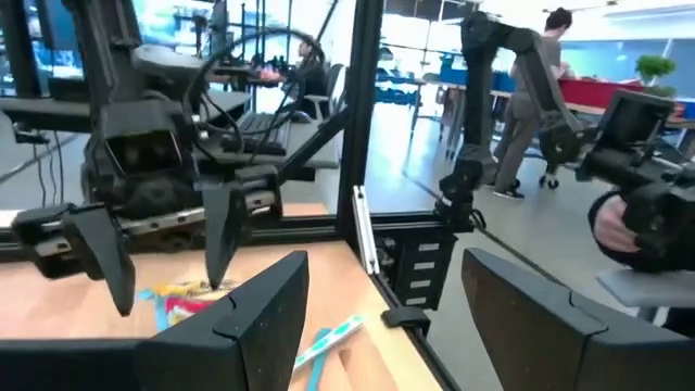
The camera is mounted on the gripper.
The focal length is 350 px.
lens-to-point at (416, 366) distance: 38 centimetres
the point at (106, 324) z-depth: 39 centimetres
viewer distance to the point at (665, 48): 381 centimetres
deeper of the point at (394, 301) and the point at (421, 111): The point at (421, 111)
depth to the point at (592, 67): 427 centimetres
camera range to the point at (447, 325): 170 centimetres
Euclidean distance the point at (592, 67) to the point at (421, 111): 211 centimetres
